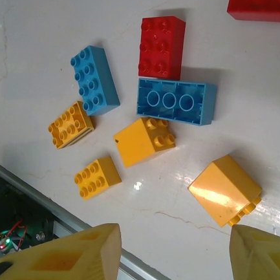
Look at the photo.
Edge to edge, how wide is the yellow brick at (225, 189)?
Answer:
0.04 meters
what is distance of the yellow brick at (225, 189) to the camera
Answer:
0.18 meters
